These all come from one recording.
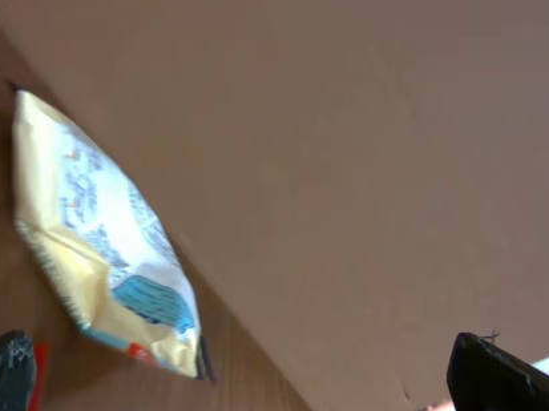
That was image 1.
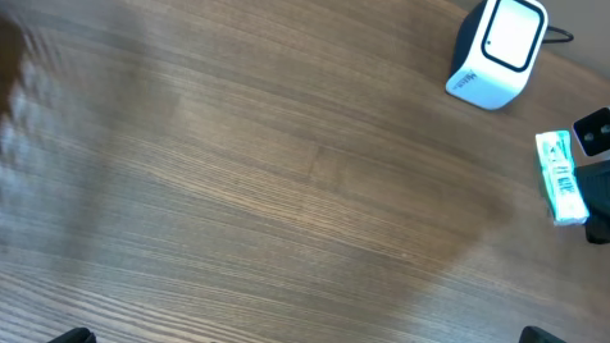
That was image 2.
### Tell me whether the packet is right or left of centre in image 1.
left

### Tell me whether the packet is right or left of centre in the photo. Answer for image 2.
right

